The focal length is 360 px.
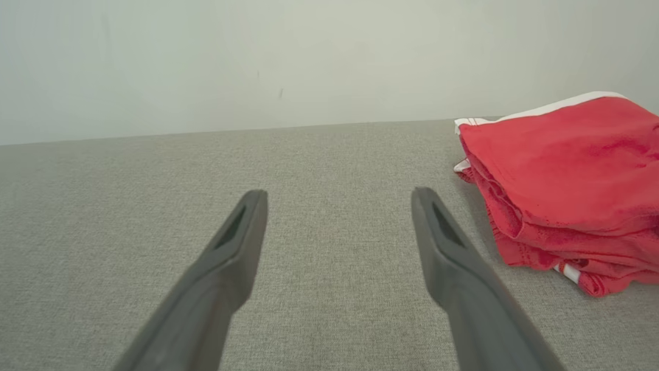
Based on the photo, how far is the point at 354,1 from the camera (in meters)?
0.56

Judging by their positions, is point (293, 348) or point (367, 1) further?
point (367, 1)

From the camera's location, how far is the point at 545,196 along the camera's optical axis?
0.23 metres

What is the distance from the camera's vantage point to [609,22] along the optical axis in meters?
0.54

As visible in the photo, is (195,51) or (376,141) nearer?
(376,141)

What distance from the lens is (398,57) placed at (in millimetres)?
597

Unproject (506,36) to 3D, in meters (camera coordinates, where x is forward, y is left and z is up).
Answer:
(0.567, -0.286, 0.242)

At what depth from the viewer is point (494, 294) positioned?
0.236 ft

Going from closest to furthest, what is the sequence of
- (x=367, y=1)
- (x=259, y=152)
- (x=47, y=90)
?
(x=259, y=152) → (x=367, y=1) → (x=47, y=90)

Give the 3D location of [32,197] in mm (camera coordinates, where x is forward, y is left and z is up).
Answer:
(372, 296, -12)

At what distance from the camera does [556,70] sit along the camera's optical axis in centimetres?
58.5

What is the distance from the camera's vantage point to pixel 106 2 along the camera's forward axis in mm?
590

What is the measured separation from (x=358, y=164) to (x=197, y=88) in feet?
1.34

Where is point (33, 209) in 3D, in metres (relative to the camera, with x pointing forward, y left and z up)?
(0.353, 0.280, -0.023)

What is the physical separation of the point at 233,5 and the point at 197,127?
0.23 meters

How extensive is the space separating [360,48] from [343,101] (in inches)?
3.69

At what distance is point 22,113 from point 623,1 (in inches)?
41.72

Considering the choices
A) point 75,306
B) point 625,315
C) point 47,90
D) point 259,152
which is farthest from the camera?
point 47,90

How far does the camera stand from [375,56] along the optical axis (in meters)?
0.60

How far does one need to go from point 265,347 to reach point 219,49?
53.2 centimetres

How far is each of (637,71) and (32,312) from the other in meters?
0.84

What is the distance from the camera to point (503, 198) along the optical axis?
23.2 centimetres

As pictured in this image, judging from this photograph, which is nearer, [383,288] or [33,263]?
[383,288]
